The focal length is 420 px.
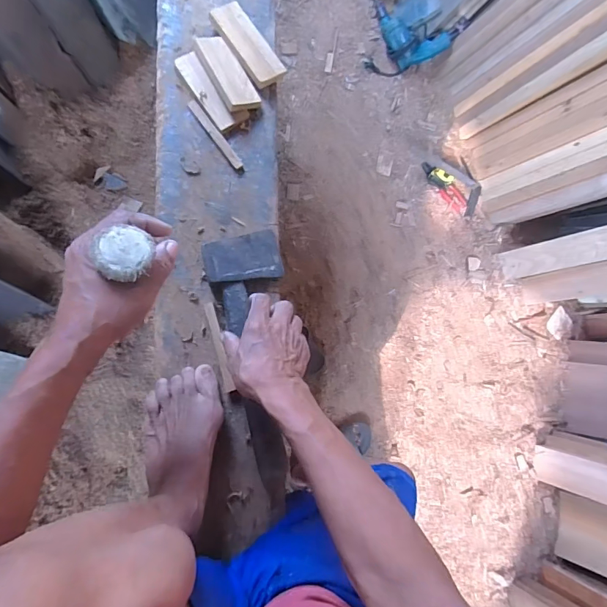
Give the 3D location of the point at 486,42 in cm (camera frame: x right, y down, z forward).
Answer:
(53.7, -76.7, 123.6)

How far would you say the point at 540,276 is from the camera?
125.1 centimetres

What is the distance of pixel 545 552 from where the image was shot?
4.232 ft

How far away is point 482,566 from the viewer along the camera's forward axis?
1240mm

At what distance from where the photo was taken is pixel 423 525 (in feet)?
4.075

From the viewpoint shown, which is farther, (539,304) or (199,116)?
(539,304)

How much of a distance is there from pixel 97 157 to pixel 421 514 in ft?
4.481

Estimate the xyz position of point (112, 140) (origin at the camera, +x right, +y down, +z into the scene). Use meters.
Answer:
(-0.510, -0.436, 1.124)

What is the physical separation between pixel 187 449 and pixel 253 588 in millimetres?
174

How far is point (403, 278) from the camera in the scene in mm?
1308

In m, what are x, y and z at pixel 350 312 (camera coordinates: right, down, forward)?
(0.139, 0.027, 1.257)

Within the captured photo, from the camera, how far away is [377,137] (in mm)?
1344

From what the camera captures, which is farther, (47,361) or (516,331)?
(516,331)

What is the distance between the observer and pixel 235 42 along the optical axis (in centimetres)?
64.3

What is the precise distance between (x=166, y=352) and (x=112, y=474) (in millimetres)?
452

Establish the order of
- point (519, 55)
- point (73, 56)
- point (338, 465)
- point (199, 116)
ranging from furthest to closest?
1. point (519, 55)
2. point (73, 56)
3. point (199, 116)
4. point (338, 465)

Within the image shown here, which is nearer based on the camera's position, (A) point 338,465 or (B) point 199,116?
(A) point 338,465

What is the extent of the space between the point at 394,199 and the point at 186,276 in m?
0.902

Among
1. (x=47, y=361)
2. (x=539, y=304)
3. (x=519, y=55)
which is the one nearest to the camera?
(x=47, y=361)

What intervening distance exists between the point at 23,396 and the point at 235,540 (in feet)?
1.191

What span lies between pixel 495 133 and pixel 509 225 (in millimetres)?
288

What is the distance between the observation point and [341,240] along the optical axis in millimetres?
1302

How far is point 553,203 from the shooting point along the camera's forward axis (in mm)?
1184
